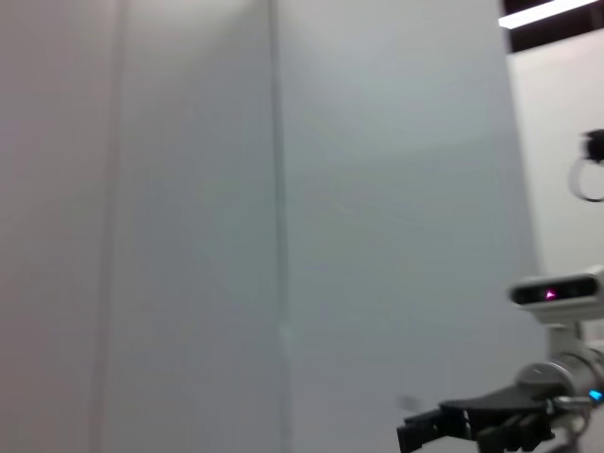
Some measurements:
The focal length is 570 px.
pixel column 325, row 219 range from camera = 96.9 cm
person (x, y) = Not found
